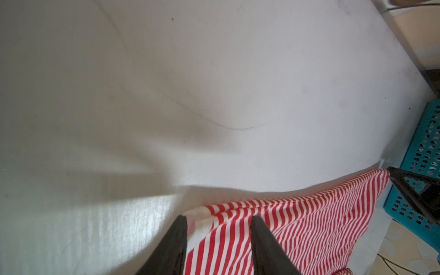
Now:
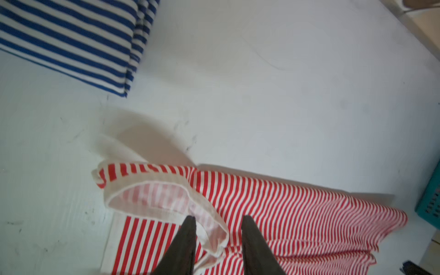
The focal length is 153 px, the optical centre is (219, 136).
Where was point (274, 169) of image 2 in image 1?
hidden
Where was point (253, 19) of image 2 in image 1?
[189, 58]
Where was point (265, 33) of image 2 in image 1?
[216, 80]
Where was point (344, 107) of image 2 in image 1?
[329, 146]
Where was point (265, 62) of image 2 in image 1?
[223, 126]
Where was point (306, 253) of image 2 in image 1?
out of view
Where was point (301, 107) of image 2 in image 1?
[281, 167]
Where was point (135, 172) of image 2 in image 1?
moved
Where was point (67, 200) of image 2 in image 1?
out of view
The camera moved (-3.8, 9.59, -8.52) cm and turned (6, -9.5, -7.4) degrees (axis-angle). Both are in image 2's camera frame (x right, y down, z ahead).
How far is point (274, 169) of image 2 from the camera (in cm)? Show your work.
Same point in image 1: hidden, so can't triangulate
Depth ~ 23.6 cm
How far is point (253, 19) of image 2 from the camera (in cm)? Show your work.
Same point in image 1: (189, 58)
Lens distortion: small, but non-square pixels can throw off triangulation
Depth ~ 18.3 cm
